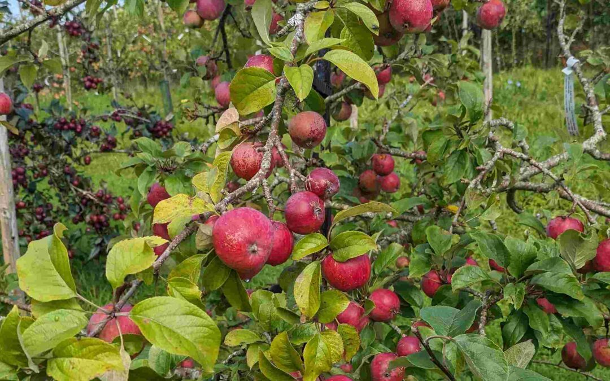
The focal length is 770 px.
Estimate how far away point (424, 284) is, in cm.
114.4
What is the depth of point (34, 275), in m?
0.753
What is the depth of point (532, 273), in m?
0.962
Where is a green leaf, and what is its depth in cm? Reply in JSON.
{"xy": [178, 328], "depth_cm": 72.4}
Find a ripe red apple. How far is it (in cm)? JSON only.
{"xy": [243, 240], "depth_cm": 79.3}
